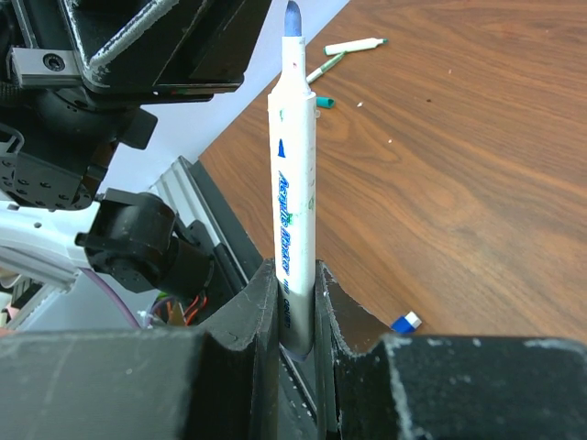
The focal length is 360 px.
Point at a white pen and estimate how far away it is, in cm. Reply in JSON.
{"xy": [292, 100], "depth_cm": 8.7}
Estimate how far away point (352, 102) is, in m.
0.467
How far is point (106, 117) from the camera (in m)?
0.195
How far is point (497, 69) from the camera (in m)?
0.362
